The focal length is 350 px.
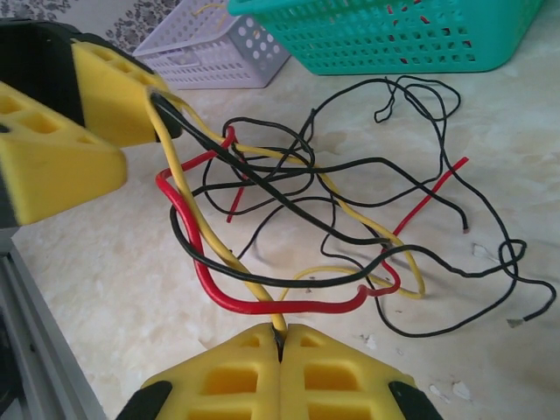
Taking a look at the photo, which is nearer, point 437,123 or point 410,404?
point 410,404

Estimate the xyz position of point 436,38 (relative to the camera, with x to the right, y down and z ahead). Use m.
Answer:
(0.110, -0.124, 0.241)

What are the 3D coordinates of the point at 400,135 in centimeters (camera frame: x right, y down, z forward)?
(9.3, -6.1, 26.5)

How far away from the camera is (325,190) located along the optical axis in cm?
26.2

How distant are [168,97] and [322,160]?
0.151 meters

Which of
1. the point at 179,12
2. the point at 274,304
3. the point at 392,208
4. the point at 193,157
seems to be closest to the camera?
the point at 274,304

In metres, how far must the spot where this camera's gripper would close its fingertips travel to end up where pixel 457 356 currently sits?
0.117

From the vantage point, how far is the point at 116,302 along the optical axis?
0.327 m

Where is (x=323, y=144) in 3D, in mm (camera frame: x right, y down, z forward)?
(38, -61, 305)

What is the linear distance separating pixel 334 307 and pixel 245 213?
0.217 metres

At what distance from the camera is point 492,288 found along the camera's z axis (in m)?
0.174

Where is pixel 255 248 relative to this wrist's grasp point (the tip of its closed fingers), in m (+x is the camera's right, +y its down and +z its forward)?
(-0.021, -0.007, 0.182)

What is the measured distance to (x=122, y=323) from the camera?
12.05 inches

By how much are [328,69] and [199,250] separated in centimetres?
31.0

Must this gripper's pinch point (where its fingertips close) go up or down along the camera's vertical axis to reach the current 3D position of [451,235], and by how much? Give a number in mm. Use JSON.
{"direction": "up", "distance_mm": 22}

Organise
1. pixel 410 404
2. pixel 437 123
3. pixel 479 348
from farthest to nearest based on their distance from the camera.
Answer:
pixel 437 123 > pixel 479 348 > pixel 410 404

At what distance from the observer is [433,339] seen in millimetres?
175

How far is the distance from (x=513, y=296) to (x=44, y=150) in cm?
20.8

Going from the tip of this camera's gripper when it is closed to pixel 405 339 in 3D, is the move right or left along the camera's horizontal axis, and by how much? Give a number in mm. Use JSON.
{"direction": "right", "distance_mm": 66}

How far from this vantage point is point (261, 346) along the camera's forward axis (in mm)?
79

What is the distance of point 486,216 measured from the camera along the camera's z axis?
0.196 m

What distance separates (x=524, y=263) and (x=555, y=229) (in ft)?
0.079

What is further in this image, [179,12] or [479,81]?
[179,12]

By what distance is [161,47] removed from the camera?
0.455 meters

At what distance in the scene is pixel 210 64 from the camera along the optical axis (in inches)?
16.94

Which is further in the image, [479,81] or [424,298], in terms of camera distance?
[479,81]
